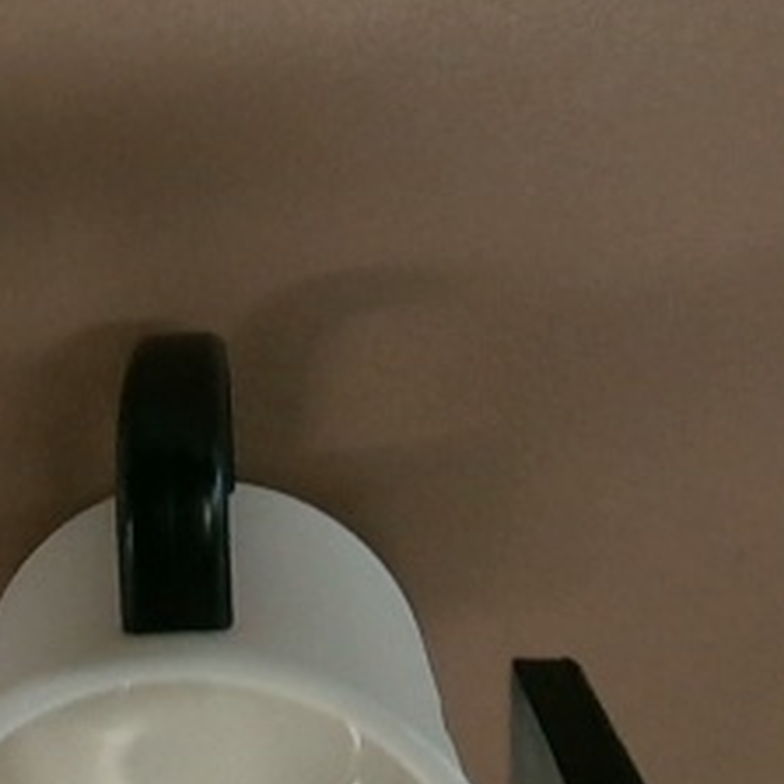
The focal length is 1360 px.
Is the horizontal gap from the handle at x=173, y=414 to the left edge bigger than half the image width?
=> No.
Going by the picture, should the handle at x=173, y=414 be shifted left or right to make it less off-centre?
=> Right.
